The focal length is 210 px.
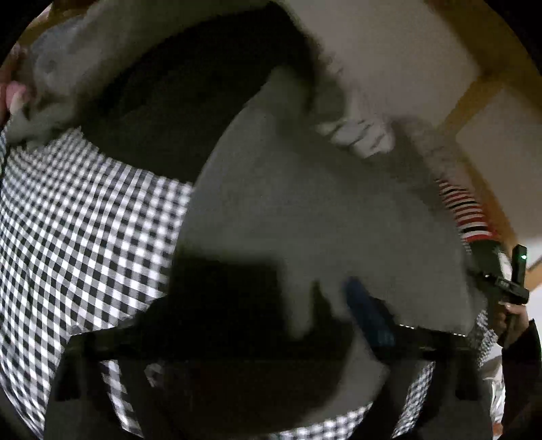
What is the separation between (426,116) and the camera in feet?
3.096

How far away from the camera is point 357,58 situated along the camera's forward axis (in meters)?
0.761

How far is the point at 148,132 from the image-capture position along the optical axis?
0.203 meters

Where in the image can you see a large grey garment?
[321, 202]

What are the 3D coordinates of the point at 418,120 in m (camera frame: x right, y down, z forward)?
(0.932, -0.651, 0.926)

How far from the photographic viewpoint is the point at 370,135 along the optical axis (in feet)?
1.341

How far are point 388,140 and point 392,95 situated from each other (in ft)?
2.741

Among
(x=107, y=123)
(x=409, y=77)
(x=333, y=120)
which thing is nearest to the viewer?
(x=107, y=123)

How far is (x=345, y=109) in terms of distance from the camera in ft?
1.202

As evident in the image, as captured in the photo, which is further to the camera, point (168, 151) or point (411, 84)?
point (411, 84)

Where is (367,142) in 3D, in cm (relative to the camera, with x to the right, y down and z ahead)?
(22.5, -19.0, 41.4)

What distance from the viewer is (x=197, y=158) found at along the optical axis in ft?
0.728

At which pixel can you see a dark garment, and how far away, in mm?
(169,112), 204 mm

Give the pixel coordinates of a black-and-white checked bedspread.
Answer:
(68, 219)

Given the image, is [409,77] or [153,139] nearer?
[153,139]

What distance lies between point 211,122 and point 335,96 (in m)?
0.289

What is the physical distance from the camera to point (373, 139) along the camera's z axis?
417 millimetres

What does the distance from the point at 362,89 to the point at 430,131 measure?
0.479m

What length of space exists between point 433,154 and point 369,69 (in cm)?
56.8

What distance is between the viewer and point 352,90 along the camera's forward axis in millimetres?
410
